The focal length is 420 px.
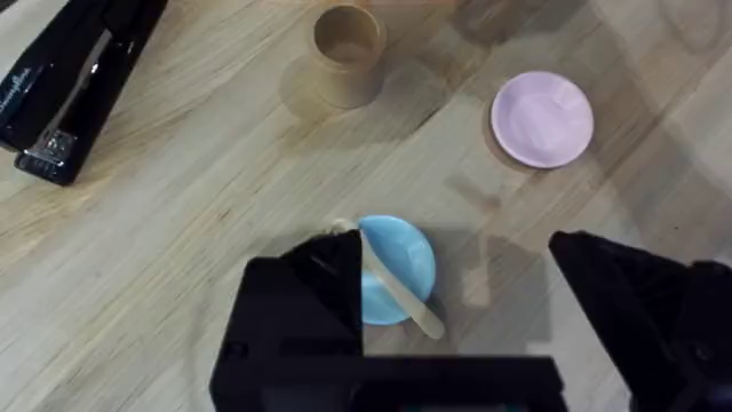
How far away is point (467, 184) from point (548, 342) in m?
0.130

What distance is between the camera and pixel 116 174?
0.324 meters

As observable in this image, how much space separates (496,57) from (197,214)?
10.75 inches

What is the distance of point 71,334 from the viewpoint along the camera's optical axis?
0.984ft

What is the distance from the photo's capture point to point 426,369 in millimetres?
122

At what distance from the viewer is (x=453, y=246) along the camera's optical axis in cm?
31.6

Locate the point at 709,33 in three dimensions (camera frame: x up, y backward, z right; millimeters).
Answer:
(150, -354, 295)

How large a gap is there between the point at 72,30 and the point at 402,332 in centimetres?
31.6

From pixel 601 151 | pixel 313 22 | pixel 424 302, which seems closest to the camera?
pixel 313 22

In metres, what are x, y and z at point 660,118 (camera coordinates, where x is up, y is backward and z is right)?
(0.075, -0.339, 0.242)

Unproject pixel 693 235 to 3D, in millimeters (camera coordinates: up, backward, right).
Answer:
(-19, -321, 255)

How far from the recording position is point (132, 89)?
0.338 m

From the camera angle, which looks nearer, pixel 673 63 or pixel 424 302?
pixel 424 302

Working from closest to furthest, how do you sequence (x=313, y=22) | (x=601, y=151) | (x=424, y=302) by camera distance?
(x=313, y=22)
(x=424, y=302)
(x=601, y=151)

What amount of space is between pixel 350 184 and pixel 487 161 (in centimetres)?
11.0

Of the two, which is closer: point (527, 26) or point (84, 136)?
point (84, 136)

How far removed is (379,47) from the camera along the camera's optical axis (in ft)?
0.934

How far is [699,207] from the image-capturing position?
1.066 ft

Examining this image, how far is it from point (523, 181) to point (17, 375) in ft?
1.301

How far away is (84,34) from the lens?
0.977 feet

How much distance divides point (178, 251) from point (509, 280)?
249 mm

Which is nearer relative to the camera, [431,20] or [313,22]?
[313,22]

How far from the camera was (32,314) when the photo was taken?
30.2 cm
